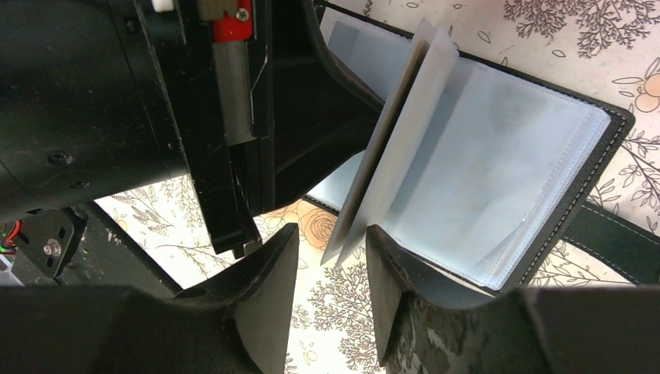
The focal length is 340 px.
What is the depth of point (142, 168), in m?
0.086
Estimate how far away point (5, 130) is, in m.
0.067
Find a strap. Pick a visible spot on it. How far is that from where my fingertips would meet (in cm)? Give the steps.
Where the fingertips would meet: at (331, 232), depth: about 14.9 cm
Strap: at (617, 241), depth: about 15.5 cm
Ahead = object depth - fingertip depth = 15.5 - 14.9 = 0.6 cm
Right of the fingertips: about 13.3 cm
Down from the fingertips: about 0.5 cm
Straight-line distance = sqrt(ahead^2 + right^2 + down^2) = sqrt(0.6^2 + 13.3^2 + 0.5^2) = 13.3 cm
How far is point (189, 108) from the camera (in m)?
0.070
